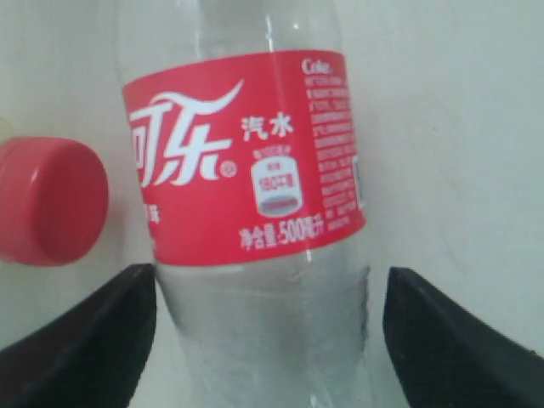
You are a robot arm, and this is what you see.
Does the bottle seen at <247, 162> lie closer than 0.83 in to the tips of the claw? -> No.
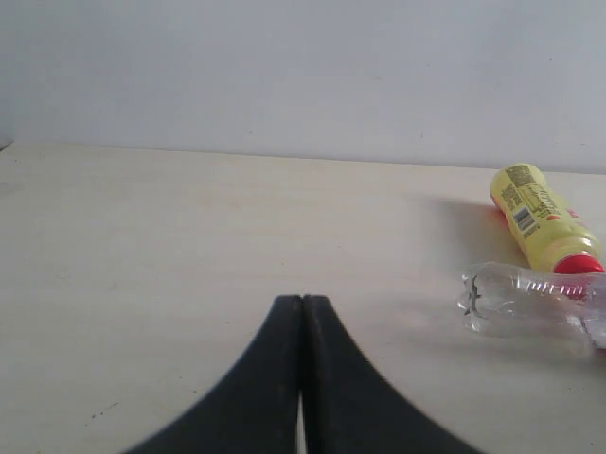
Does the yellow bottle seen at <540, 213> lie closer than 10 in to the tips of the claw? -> No.
